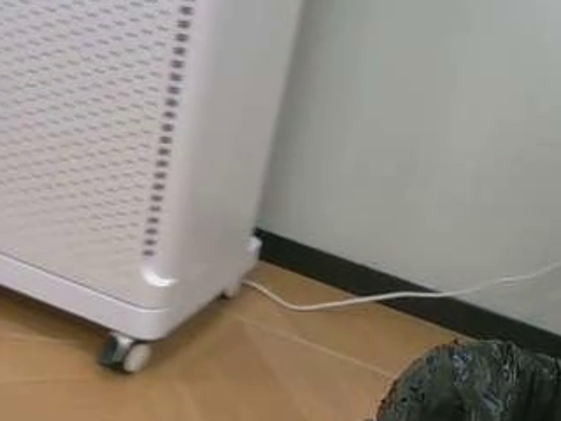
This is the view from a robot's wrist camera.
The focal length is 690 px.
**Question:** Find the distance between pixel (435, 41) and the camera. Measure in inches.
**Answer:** about 44.7 in

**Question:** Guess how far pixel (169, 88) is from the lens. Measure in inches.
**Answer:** about 30.9 in

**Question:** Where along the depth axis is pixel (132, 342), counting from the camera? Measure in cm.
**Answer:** about 88.1 cm

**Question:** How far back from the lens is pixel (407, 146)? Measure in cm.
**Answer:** about 119.2 cm

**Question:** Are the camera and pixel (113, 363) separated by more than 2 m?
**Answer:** no

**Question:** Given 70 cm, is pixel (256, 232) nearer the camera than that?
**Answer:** no

